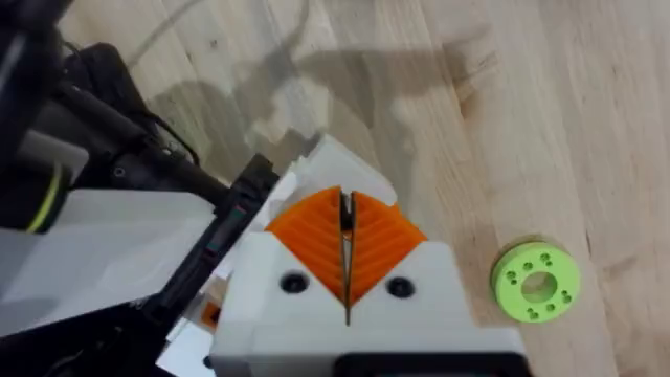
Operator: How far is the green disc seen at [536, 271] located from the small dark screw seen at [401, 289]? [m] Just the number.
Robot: 0.353
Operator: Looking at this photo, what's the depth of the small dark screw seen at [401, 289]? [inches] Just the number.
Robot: 5.1
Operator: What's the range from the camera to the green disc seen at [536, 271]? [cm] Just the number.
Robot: 41.7
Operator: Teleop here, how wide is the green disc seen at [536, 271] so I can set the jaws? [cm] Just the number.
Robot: 9.0
